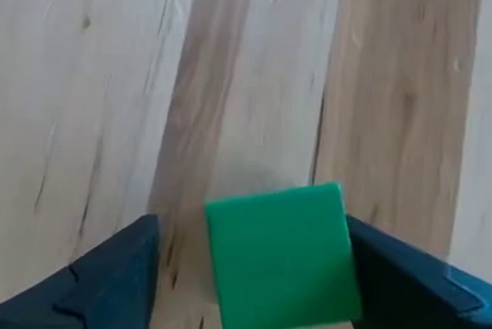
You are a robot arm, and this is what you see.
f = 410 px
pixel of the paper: No paper visible
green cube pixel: [283, 257]
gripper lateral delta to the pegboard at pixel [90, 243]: No pegboard in view
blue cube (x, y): Not visible
